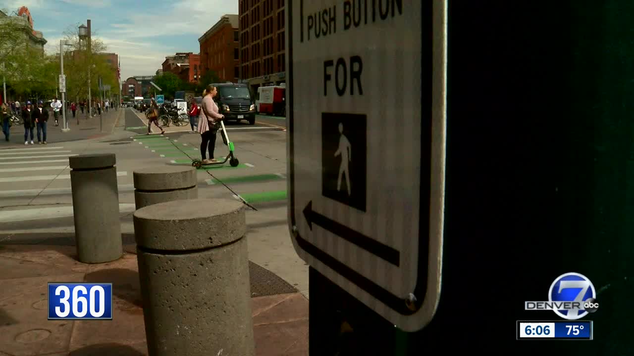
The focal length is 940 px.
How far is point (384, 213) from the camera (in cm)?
292.5
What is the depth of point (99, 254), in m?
5.517
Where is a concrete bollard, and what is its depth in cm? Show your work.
Location: (194, 277)
Edges: (184, 200), (205, 355)
Size in pixels = sqrt((205 - 184)^2 + (355 - 200)^2) = 156 px
Real size: about 64.0 cm
Depth = focal length * real size / size in pixels = 940 * 64.0 / 156 = 385.6 cm
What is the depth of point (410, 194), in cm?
287.0
